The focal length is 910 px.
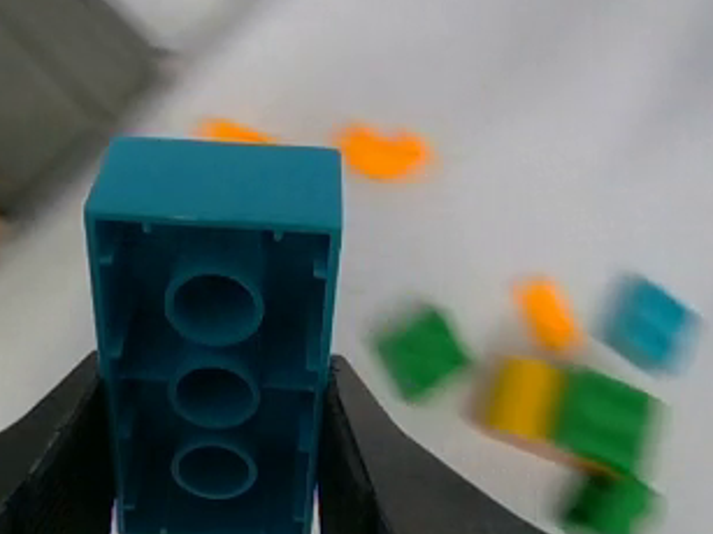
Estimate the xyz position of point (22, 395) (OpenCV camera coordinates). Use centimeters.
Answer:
(-13.0, 5.0, 34.2)

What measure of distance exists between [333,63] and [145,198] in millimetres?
317

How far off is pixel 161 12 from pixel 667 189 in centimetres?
26.3

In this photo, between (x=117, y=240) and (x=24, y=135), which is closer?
(x=117, y=240)

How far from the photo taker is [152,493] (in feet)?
0.458

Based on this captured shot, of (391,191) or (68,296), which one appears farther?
(391,191)

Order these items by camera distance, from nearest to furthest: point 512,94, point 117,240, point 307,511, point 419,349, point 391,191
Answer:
point 117,240 → point 307,511 → point 419,349 → point 391,191 → point 512,94

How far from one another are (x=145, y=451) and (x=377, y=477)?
2.12 inches

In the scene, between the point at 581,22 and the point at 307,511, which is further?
the point at 581,22

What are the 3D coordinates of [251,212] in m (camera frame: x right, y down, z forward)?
(-0.012, -0.006, 0.107)

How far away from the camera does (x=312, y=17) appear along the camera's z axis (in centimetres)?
41.3

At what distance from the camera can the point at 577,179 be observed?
1.485 ft

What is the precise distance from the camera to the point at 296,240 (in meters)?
0.113

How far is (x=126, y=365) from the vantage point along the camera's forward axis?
0.398 feet

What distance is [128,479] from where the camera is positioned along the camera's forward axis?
135 mm

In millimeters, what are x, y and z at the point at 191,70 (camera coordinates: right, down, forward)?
(-71, -85, 387)

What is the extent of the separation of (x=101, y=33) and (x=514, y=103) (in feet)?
0.647

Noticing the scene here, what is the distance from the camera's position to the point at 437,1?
439mm

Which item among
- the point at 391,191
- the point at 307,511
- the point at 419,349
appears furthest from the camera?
the point at 391,191

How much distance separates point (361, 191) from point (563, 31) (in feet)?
0.462

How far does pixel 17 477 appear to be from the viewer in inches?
3.48

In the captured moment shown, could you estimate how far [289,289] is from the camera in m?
0.120
